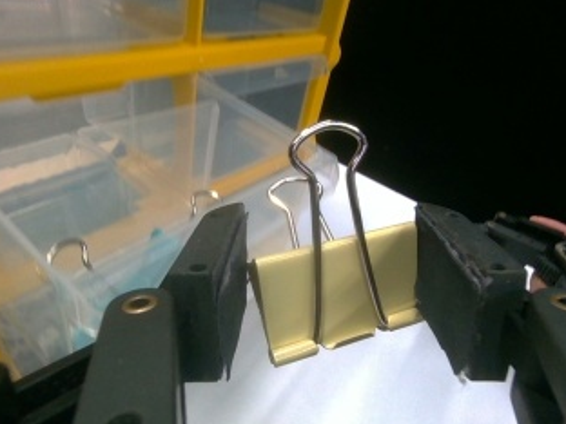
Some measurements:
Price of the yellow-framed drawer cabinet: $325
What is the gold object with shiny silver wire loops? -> A binder clip
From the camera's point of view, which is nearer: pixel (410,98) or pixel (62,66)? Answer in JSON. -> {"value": "pixel (62,66)"}
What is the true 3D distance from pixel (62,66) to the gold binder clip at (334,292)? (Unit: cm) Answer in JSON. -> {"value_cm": 14.0}
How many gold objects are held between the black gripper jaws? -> There is one gold object between the jaws.
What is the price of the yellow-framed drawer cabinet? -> The drawer cabinet costs $325.
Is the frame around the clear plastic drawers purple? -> No, it's yellow
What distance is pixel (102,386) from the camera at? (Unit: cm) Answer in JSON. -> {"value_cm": 5.0}
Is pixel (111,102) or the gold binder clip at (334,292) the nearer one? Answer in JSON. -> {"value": "gold binder clip at (334,292)"}
